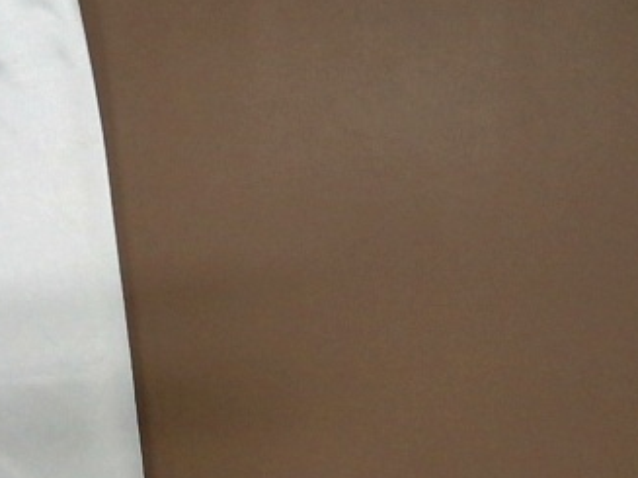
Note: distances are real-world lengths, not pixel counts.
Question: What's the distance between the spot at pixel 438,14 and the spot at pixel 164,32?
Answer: 0.212 m.

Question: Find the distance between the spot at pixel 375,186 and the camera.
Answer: 0.609 m.

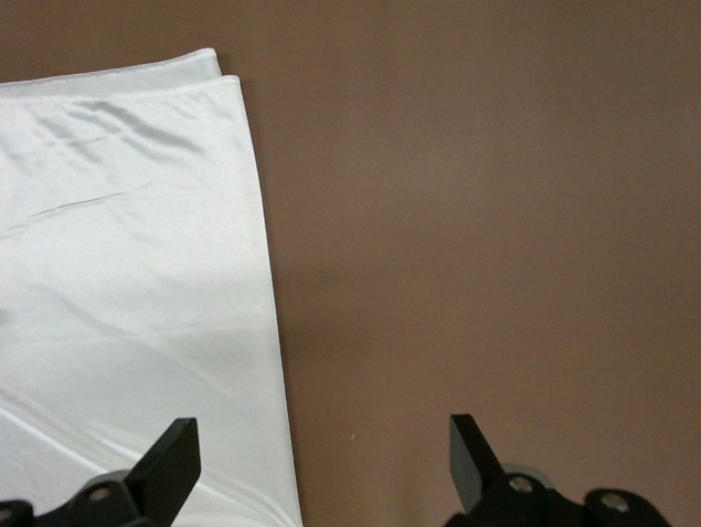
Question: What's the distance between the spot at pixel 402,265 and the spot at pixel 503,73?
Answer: 0.296 m.

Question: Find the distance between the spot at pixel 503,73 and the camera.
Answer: 0.576 m.

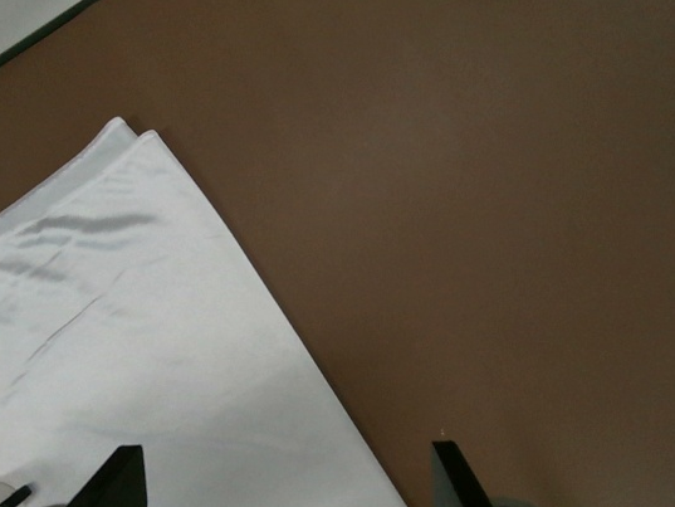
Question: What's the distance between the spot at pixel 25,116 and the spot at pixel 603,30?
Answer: 0.739 m.

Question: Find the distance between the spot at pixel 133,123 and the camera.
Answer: 0.621 m.

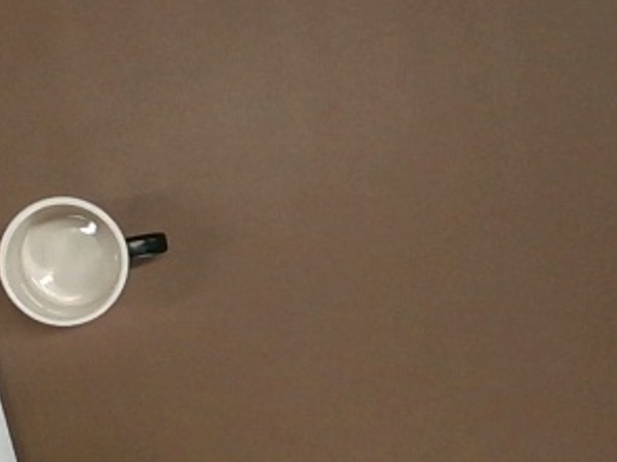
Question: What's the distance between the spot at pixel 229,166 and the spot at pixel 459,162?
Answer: 0.198 m.

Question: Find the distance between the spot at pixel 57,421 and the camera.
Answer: 0.662 m.

